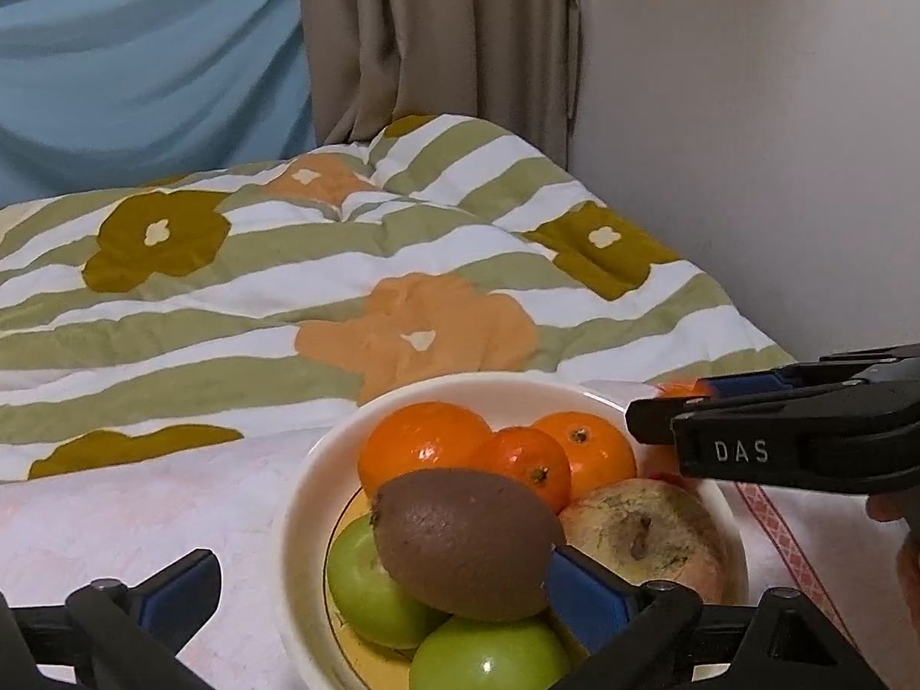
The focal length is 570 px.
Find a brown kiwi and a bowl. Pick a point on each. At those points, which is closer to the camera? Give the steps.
Brown kiwi: at (466, 542), depth ≈ 15.6 cm
Bowl: at (344, 683), depth ≈ 19.2 cm
Comparison: 15.6 < 19.2
Answer: brown kiwi
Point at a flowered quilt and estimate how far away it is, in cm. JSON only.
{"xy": [90, 329], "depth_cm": 67.9}
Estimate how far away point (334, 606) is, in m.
0.227
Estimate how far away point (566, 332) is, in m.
0.653
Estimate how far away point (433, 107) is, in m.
1.058
